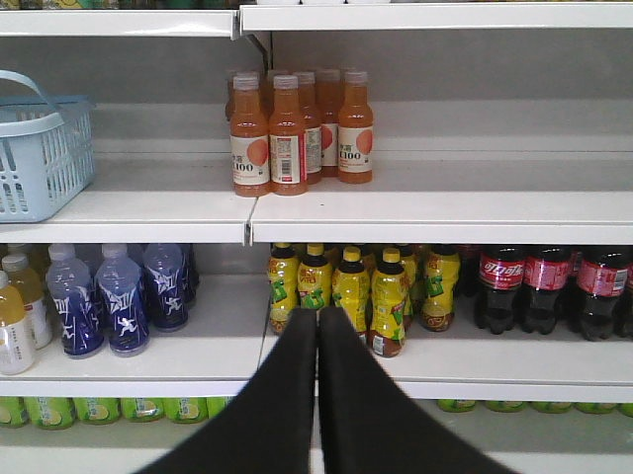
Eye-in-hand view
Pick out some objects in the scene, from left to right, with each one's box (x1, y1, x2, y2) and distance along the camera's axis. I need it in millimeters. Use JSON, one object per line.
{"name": "light blue basket", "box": [0, 70, 95, 222], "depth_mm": 718}
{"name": "green can", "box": [24, 397, 75, 430], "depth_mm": 1062}
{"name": "blue bottle", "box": [45, 244, 104, 358], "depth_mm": 858}
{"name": "green can", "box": [73, 398, 121, 425], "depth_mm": 1075}
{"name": "blue bottle", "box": [96, 244, 149, 356], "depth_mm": 863}
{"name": "green can", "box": [121, 398, 165, 423], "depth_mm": 1081}
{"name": "blue bottle", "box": [143, 243, 188, 332], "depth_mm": 935}
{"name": "green can", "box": [163, 398, 208, 424], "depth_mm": 1073}
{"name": "orange sauce bottle", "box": [230, 74, 270, 198], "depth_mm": 801}
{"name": "clear bottle with yellow liquid", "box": [268, 243, 300, 334], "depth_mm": 901}
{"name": "orange sauce bottle", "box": [269, 75, 308, 196], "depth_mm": 802}
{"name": "orange sauce bottle", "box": [295, 72, 321, 185], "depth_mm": 832}
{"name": "clear bottle with yellow liquid", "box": [298, 243, 332, 309], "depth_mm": 874}
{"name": "orange sauce bottle", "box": [316, 69, 341, 177], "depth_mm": 890}
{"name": "clear bottle with yellow liquid", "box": [332, 246, 370, 343], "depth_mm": 851}
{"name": "orange sauce bottle", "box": [338, 71, 373, 184], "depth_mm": 873}
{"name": "cola bottle", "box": [475, 244, 525, 335], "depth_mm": 905}
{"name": "cola bottle", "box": [515, 245, 571, 335], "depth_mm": 900}
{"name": "cola bottle", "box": [577, 246, 630, 341], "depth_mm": 883}

